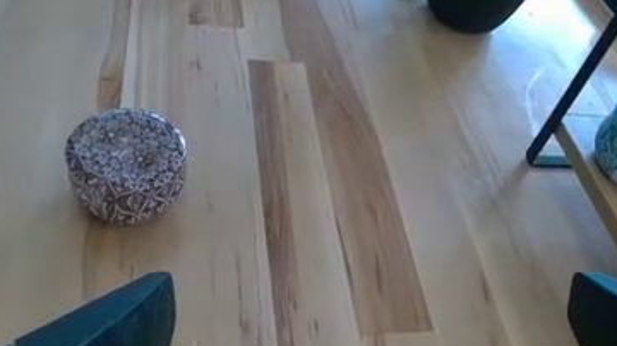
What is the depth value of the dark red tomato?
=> No dark red tomato in view, so I can't say.
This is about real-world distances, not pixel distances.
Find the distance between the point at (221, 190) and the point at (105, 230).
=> About 2.8 inches.
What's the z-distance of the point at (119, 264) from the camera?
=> I'd estimate 11.8 inches.
